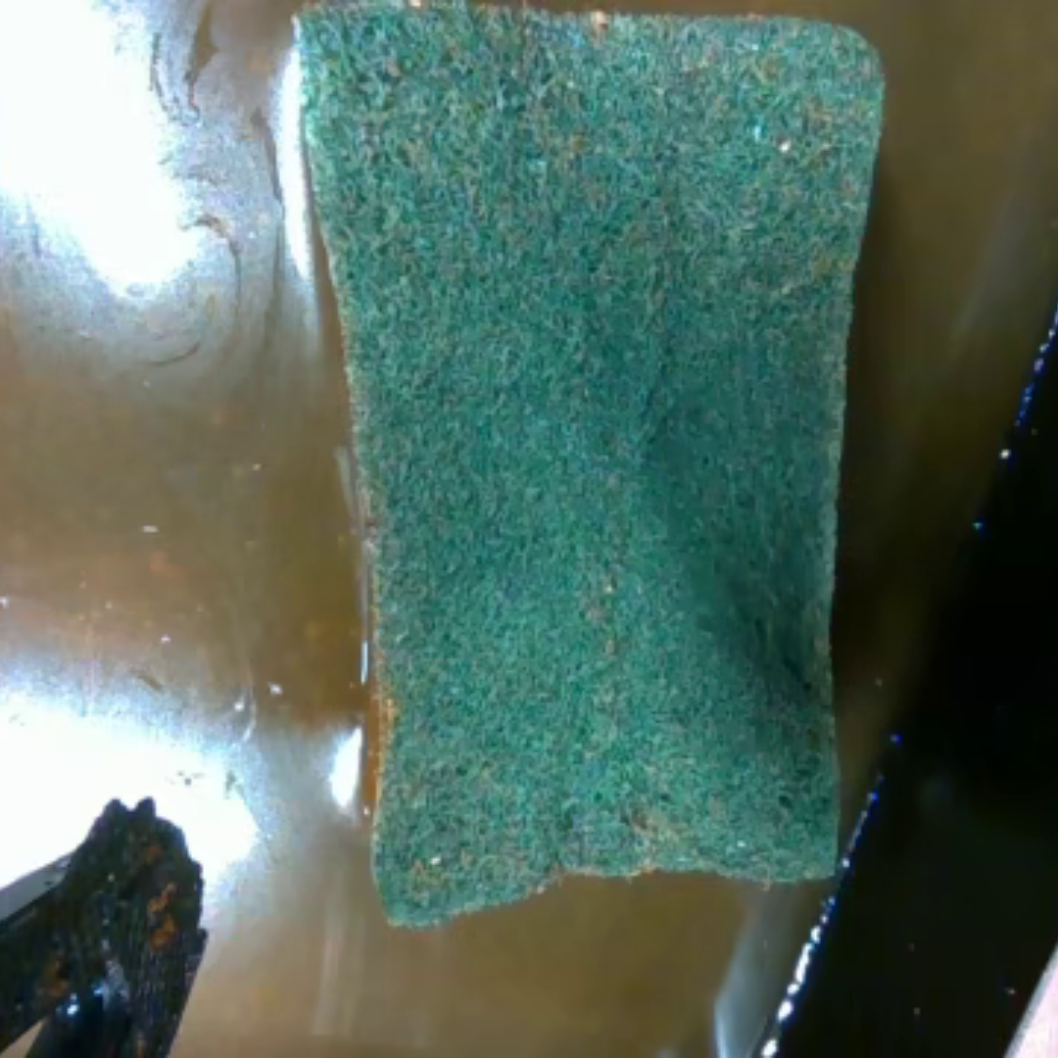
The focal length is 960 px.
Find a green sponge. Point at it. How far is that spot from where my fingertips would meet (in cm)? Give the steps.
Where the fingertips would meet: at (655, 868), depth: about 9.5 cm
Green sponge: at (595, 442), depth: about 11.9 cm
Forward = object depth - fingertip depth = 11.9 - 9.5 = 2.4 cm
Right of the fingertips: about -0.8 cm
Down from the fingertips: about -4.5 cm
Distance = sqrt(forward^2 + right^2 + down^2) = sqrt(2.4^2 + (-0.8)^2 + (-4.5)^2) = 5.2 cm
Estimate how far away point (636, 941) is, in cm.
14.0
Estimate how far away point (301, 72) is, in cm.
10.2
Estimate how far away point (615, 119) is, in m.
0.109
